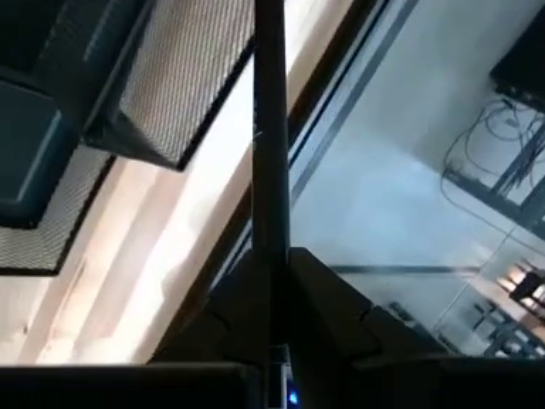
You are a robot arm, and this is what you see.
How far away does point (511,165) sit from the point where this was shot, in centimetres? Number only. 246.2
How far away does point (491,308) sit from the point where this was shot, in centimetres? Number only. 366.4
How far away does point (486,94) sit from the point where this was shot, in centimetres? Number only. 245.6
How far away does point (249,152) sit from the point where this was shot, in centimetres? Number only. 37.2
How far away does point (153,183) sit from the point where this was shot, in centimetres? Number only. 32.8
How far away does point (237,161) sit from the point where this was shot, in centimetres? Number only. 36.9
